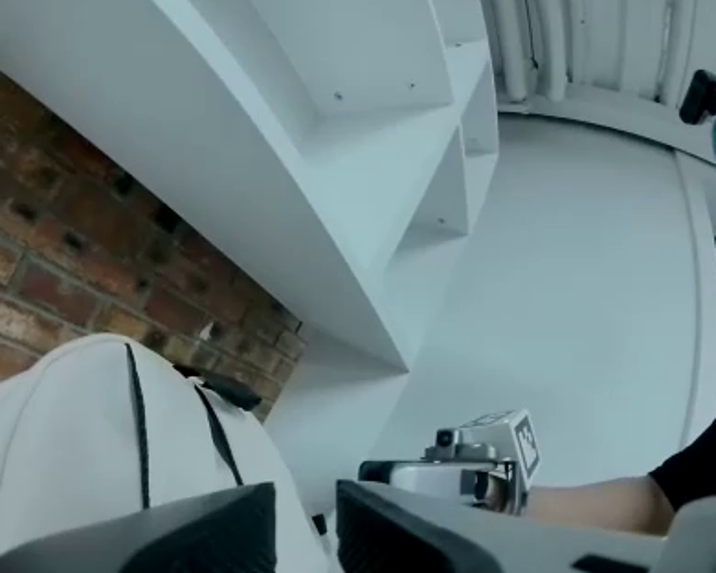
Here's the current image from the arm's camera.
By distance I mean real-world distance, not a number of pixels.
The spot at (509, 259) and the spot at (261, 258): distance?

0.844 m

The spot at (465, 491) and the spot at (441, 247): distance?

0.507 m

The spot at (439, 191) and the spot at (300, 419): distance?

0.533 m

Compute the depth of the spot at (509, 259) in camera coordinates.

0.909 m

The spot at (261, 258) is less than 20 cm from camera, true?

No

